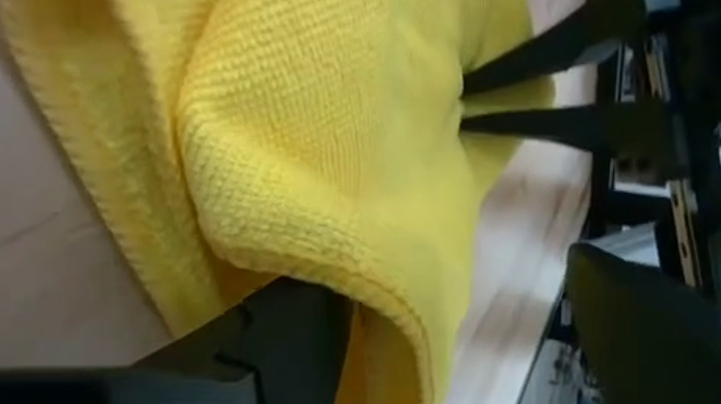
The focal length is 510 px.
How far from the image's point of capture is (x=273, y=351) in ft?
0.217

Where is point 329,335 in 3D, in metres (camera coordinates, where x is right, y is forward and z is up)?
(-0.005, 0.088, -0.023)

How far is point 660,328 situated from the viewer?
6.9cm

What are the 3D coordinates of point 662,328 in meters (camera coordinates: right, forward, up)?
(0.043, 0.068, -0.018)

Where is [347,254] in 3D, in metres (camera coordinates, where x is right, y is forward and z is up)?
(-0.002, 0.094, -0.009)

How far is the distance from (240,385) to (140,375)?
0.058ft

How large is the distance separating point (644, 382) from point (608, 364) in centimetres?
1.1

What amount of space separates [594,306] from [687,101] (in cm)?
12.6

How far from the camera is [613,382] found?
0.274 ft

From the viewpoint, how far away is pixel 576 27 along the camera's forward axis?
18.1cm

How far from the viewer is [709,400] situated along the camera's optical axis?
59 mm

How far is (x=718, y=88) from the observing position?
16.6cm

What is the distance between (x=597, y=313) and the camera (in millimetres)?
88

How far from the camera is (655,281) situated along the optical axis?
80mm

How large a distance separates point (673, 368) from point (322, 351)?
0.171 ft

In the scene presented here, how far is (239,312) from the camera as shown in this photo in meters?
0.075

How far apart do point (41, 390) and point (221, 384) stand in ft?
0.059
